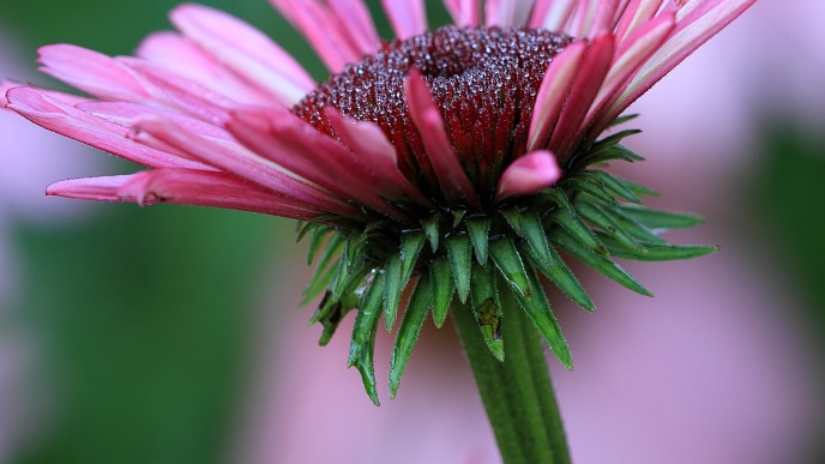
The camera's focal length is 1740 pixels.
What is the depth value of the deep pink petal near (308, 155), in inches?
5.6 in
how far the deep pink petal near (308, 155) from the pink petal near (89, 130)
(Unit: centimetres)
2.3 cm
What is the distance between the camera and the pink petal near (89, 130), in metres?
0.153 m
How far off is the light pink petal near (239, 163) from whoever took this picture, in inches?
5.8 in
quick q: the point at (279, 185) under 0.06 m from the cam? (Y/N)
N
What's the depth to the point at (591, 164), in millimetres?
159 mm
